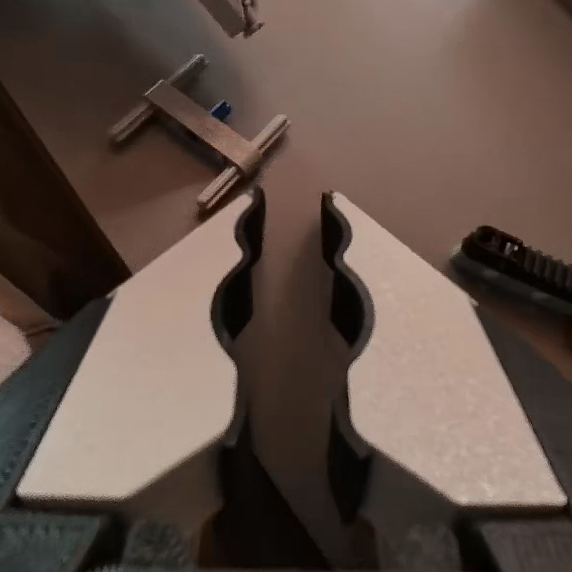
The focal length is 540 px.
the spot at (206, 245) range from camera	10.9 centimeters
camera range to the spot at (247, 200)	12.5 centimeters
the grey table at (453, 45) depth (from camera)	18.6 centimeters
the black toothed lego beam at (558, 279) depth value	14.7 centimeters
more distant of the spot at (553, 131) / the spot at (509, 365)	the spot at (553, 131)
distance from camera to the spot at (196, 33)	17.1 centimeters
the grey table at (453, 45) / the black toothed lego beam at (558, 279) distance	9.4 centimeters
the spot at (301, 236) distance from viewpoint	15.5 centimeters
